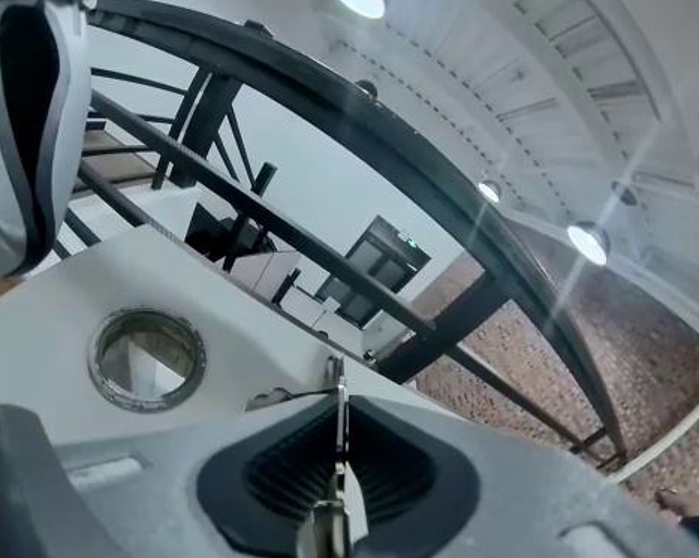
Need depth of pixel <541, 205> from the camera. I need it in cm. 411.6 centimeters
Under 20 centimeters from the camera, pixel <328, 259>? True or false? false
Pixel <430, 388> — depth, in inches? 157.7 inches
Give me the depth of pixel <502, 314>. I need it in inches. 141.8 inches
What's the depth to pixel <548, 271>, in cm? 316.8 centimeters
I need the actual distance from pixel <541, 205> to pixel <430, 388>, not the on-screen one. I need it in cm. 471.0 centimeters
